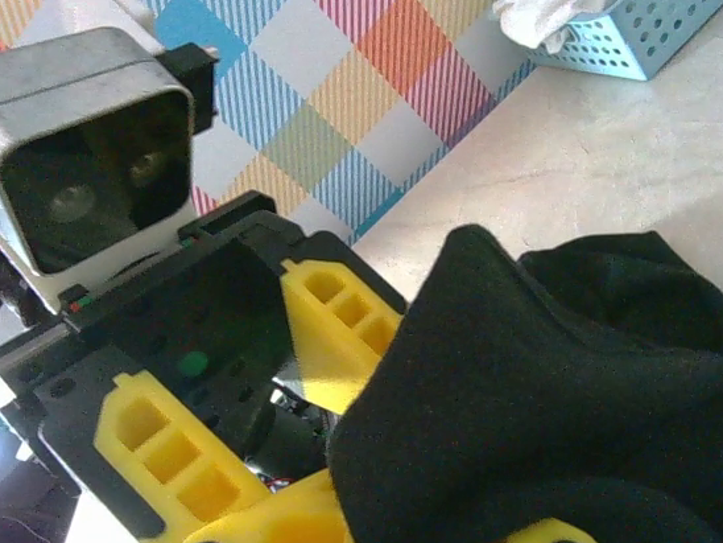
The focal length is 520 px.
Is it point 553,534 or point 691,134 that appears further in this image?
point 691,134

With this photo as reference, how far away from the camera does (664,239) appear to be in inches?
13.41

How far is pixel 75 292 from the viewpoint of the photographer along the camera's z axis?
0.153 meters

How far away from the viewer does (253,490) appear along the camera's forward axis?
115mm

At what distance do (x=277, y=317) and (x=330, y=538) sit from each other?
107 millimetres

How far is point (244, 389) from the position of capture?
0.190 meters

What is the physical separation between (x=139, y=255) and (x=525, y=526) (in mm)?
144

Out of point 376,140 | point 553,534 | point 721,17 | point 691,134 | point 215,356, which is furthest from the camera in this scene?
point 376,140

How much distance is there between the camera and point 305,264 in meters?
0.161

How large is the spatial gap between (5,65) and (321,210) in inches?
24.32

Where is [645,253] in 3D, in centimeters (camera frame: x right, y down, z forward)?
(19.0, -1.2, 34.0)

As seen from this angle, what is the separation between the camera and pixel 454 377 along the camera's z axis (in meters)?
0.069

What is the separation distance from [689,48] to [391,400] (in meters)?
0.516

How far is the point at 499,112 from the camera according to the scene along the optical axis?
61.7cm

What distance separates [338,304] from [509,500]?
9.4cm

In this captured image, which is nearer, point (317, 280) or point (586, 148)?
point (317, 280)

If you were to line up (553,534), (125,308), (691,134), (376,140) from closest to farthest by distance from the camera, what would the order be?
(553,534) → (125,308) → (691,134) → (376,140)

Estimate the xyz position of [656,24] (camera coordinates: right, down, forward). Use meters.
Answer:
(0.250, -0.209, 0.435)

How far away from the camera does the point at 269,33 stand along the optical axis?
1.960 feet

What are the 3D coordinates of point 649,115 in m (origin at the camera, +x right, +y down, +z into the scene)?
(0.245, -0.132, 0.435)

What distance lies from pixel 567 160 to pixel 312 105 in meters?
0.320

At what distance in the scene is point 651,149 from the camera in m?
0.412

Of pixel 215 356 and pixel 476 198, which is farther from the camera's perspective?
pixel 476 198
